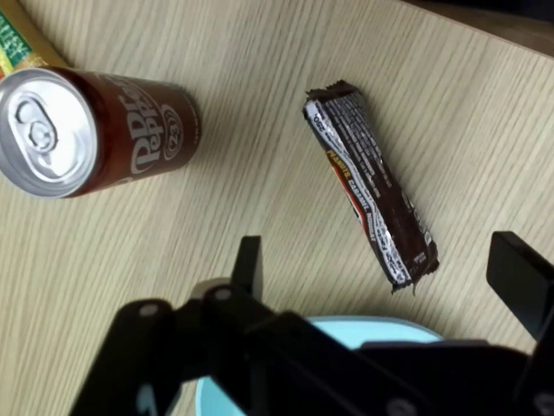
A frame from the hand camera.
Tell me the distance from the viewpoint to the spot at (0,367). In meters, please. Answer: 0.356 meters
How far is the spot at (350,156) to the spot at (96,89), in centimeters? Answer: 12.4 centimeters
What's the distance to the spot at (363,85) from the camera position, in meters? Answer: 0.244 meters
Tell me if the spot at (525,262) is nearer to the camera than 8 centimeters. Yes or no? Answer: No
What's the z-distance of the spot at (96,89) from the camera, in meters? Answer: 0.183 meters
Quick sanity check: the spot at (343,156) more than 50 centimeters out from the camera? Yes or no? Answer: No
